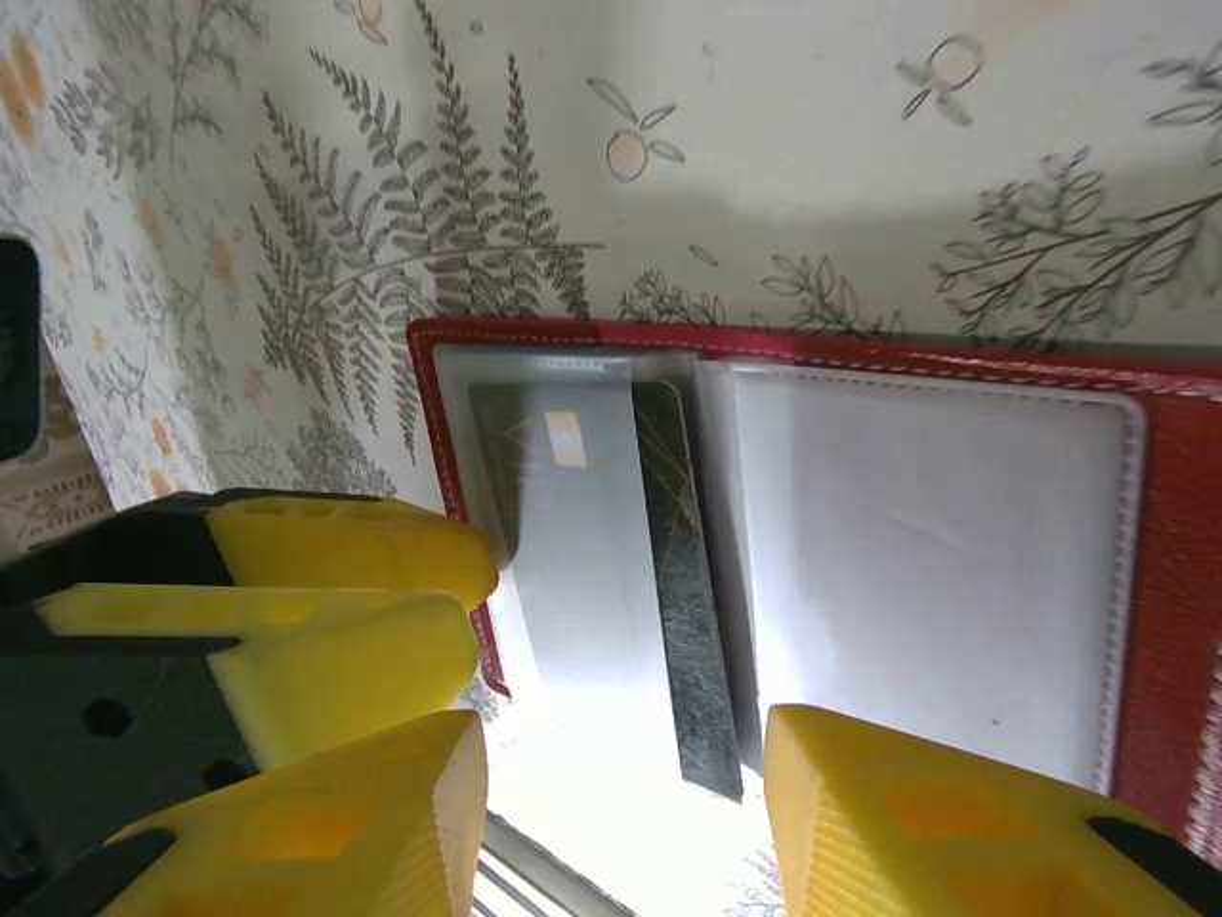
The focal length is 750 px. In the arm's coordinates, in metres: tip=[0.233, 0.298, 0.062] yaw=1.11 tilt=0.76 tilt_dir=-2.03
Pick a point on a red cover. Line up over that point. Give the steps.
Red cover: pixel (1177, 591)
Where the gripper would land: (804, 591)
Gap right in the picture ≈ 0.046 m
Gap up in the picture ≈ 0.022 m
Picture right, in the arm's axes = (cos(yaw), sin(yaw)) = (cos(1.11), sin(1.11)) = (0.445, 0.896)
Picture up, in the arm's axes = (-sin(yaw), cos(yaw)) = (-0.896, 0.445)
Move = gap right × picture right + gap up × picture up = 0.046 × (0.445, 0.896) + 0.022 × (-0.896, 0.445) = (0.001, 0.051) m
Goal = tip + move = (0.233, 0.298) + (0.001, 0.051) = (0.234, 0.349) m
Distance to move = √(0.001² + 0.051²) = 0.051 m
Lined up before the move (within 0.02 m)? 0.051 ≥ 0.02, so no
